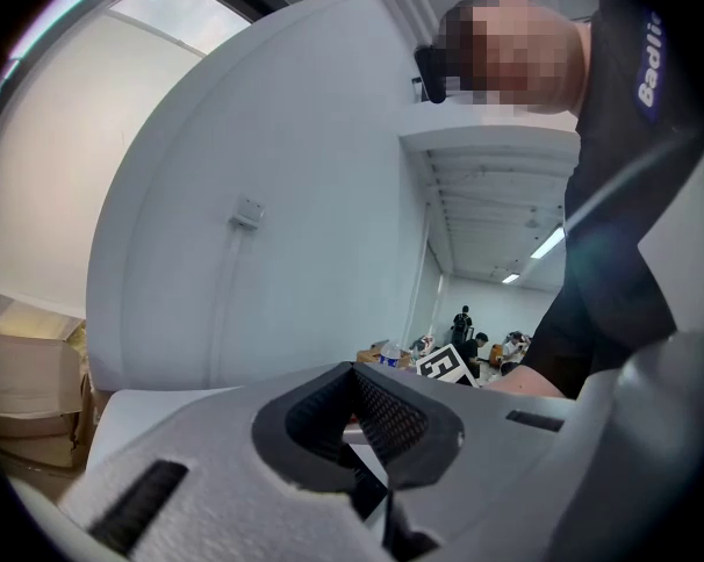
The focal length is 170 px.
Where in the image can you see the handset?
(370, 473)

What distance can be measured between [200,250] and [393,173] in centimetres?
127.0

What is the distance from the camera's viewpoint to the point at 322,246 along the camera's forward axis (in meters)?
0.72

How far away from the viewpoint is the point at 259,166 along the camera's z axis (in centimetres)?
44.2

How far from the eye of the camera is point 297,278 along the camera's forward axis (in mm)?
645

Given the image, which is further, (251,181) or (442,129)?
(442,129)

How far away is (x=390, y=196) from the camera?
116.5 centimetres

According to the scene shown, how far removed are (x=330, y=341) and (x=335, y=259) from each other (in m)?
0.42

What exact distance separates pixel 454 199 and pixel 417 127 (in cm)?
127.6

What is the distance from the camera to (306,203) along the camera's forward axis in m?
0.61

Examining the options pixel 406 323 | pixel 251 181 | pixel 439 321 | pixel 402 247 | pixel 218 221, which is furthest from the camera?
pixel 439 321

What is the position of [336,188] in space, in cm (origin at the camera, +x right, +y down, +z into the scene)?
(-7.0, -41.4, 72.5)

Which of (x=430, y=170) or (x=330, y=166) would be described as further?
(x=430, y=170)

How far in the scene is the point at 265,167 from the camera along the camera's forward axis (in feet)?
1.50

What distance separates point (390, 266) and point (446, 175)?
4.457 ft

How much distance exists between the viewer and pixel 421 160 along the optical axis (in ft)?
4.57

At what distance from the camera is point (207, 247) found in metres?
0.38

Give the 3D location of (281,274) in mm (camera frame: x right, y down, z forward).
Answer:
(-245, -22, 585)
